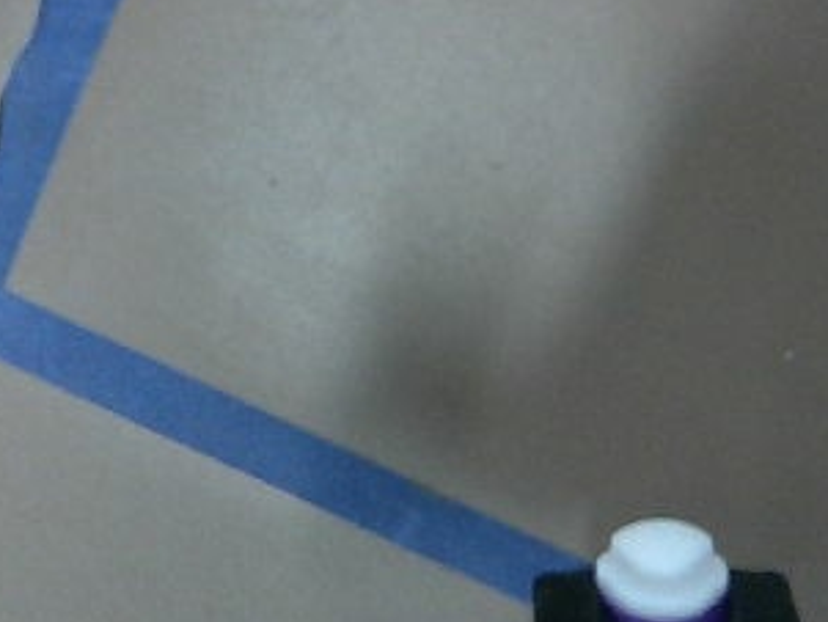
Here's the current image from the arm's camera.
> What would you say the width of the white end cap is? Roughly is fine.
Best guess: 15 millimeters.
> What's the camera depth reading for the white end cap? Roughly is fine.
It's about 144 millimeters away.
